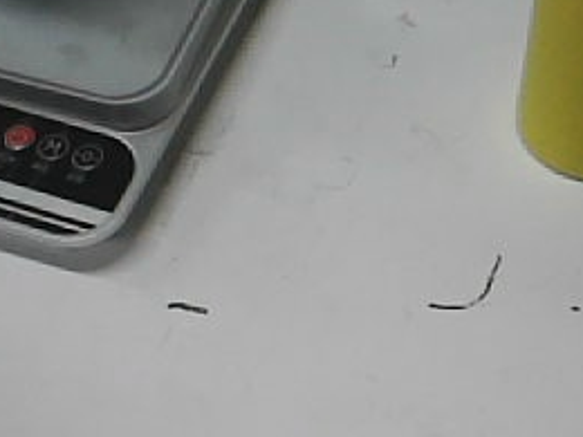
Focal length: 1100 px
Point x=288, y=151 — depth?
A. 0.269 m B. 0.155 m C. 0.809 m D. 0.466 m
D.
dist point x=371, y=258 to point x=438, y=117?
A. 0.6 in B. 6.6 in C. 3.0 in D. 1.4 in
C.
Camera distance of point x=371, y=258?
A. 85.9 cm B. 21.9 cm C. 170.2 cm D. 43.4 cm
D.
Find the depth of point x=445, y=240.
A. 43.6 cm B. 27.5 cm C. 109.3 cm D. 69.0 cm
A.
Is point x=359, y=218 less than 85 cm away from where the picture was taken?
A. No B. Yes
B.
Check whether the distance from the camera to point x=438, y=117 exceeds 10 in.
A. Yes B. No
A.
